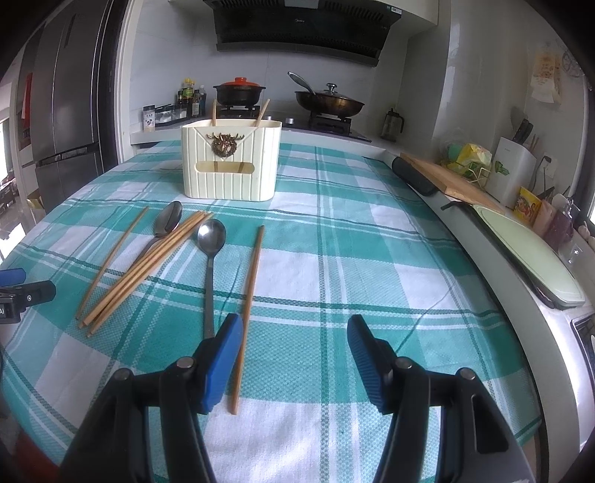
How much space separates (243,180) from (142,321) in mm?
258

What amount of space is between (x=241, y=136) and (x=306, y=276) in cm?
22.4

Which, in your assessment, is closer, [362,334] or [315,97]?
[362,334]

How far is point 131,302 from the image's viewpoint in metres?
0.180

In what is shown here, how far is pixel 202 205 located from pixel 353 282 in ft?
0.847

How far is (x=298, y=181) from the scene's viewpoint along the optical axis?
466 mm

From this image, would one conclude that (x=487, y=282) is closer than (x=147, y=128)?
Yes

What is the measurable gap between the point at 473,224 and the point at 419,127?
2.684 ft

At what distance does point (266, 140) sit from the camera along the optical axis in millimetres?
306

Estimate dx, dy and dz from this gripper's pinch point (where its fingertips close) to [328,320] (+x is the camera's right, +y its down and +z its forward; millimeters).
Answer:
(31, 22, 74)

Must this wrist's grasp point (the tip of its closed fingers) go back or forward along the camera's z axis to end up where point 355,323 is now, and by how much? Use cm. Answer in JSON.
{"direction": "back", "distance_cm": 2.5}

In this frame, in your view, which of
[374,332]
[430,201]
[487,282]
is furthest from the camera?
[430,201]

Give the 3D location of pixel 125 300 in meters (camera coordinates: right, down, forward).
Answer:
(-0.168, 0.043, 0.180)

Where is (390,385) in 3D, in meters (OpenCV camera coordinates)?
(0.034, 0.044, 0.065)

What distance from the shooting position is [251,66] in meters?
0.954

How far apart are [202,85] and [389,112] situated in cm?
109.9

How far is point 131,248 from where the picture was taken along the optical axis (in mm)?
242

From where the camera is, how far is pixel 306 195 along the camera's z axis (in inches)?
16.11

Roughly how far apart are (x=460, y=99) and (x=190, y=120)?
4.107ft

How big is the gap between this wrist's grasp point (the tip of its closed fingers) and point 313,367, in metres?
0.063

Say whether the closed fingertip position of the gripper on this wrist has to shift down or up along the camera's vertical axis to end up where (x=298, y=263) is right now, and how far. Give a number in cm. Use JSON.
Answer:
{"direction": "up", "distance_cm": 2.9}

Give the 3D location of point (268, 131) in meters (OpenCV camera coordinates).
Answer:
(-0.036, -0.184, 0.297)

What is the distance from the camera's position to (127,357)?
0.450 feet

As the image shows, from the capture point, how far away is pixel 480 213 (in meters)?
0.311

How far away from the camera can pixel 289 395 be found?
143mm

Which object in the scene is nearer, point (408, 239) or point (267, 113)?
point (408, 239)

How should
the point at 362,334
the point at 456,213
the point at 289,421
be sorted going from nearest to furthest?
the point at 362,334 < the point at 289,421 < the point at 456,213
